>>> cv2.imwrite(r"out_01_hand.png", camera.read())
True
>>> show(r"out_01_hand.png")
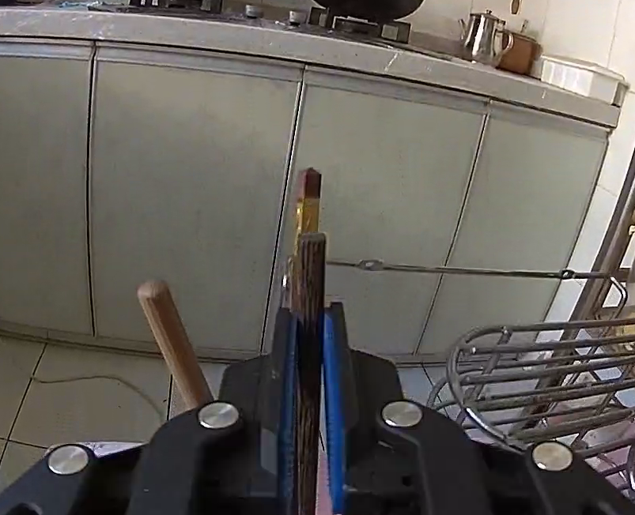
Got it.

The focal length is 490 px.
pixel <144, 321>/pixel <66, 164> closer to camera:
Pixel <66, 164>.
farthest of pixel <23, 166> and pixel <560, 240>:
Pixel <560, 240>.
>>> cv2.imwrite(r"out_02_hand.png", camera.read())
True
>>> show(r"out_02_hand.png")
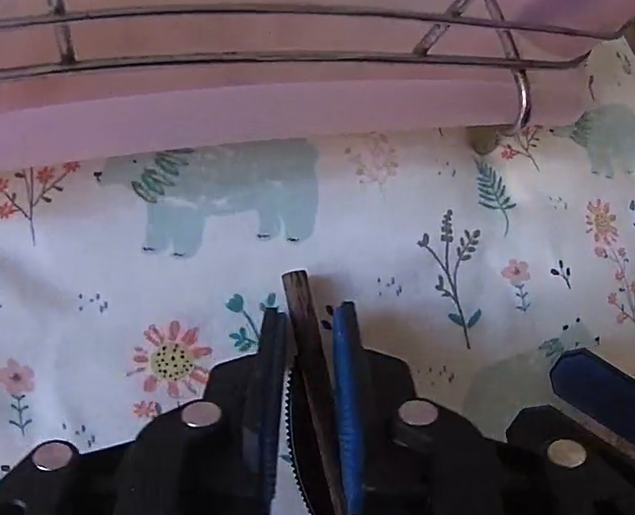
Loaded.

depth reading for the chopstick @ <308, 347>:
5.1 inches.
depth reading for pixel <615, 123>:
8.1 inches.
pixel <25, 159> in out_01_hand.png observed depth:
32.7 inches.
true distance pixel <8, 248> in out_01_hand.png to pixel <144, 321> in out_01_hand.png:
13.9 inches.
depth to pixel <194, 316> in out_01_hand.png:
42.2 inches.
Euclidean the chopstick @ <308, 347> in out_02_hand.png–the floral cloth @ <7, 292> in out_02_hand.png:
3.4 inches.
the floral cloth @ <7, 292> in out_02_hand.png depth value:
4.6 inches.
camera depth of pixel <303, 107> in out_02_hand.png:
4.9 inches.
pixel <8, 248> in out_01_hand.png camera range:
36.0 inches.
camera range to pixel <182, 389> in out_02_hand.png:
4.9 inches.
